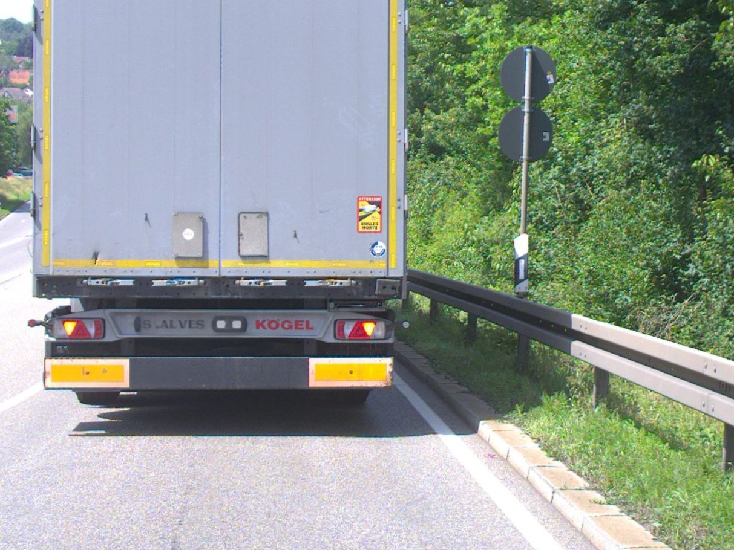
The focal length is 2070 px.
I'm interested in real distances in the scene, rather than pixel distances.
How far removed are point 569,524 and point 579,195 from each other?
62.1 feet

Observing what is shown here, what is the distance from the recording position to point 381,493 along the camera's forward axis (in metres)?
11.6

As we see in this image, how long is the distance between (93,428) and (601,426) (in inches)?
151

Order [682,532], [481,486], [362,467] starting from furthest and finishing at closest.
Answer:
[362,467]
[481,486]
[682,532]

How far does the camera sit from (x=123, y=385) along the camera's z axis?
14040 mm

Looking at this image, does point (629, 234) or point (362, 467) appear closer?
point (362, 467)

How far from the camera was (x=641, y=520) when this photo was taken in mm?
9804

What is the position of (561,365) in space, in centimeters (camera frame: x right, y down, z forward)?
(172, 80, 1841)

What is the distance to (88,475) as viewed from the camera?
480 inches

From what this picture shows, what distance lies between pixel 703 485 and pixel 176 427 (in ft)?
18.4

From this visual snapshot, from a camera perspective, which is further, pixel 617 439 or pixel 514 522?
pixel 617 439

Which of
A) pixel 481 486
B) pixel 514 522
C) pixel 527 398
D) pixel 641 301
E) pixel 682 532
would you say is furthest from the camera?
pixel 641 301

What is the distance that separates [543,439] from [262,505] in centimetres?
294

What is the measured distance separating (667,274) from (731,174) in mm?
3961

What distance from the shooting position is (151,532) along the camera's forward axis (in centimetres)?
1005

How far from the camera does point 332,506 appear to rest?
11065 millimetres

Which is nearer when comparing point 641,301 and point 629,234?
point 641,301

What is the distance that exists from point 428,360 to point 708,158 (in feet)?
13.2

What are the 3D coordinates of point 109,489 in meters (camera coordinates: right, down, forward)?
(-1.43, 1.19, 11.52)

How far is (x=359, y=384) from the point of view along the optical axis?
14132 millimetres

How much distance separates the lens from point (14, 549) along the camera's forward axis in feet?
31.4

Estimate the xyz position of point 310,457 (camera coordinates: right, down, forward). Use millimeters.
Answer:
(-378, 1206, 13812)

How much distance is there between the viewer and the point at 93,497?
37.2 ft
